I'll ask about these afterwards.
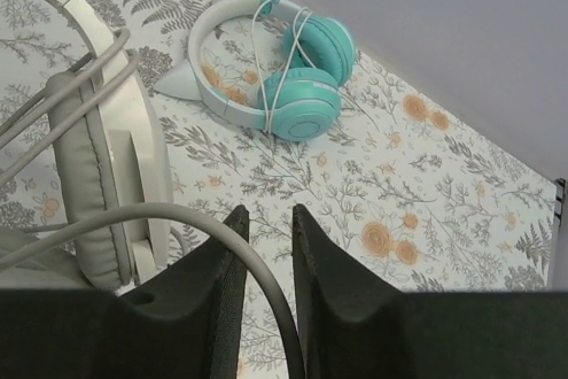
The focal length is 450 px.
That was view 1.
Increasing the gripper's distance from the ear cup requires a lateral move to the right.
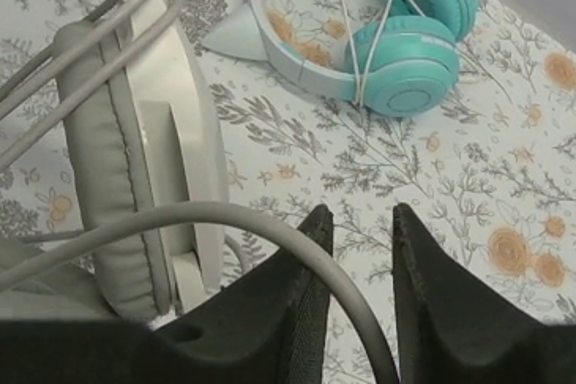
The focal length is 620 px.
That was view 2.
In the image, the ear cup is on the left.
